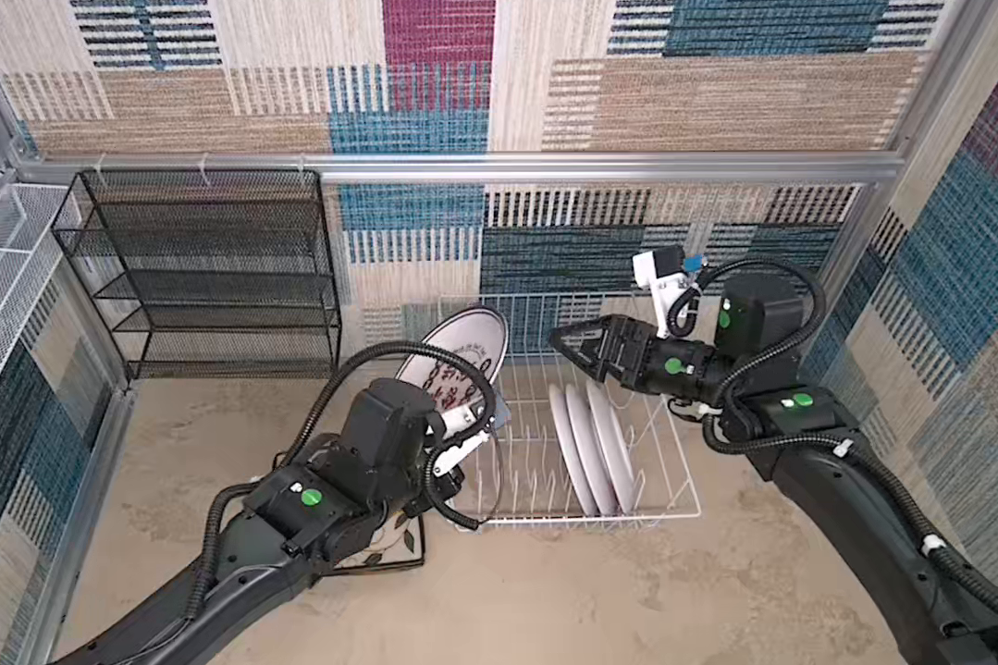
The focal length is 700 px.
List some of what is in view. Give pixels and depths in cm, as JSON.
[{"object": "white round plate two", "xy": [574, 465], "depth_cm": 89.7}, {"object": "white round plate four", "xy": [609, 429], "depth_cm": 93.2}, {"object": "white round plate three", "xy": [586, 435], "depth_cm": 92.0}, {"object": "black wire shelf", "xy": [208, 274], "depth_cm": 112.1}]
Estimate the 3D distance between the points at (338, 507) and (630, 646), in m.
0.55
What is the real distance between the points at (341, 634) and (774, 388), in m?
0.60
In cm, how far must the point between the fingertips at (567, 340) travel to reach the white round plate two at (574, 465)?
20.1
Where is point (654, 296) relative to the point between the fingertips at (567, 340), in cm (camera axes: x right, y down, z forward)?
7.2, -3.5, -7.0
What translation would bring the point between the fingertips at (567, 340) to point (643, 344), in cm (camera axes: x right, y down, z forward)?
5.3, 1.6, -9.5
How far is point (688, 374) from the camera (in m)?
0.66
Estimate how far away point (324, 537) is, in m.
0.51
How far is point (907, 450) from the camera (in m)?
0.98
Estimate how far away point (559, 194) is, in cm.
103.1
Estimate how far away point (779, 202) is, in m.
1.04
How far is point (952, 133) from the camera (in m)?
0.88
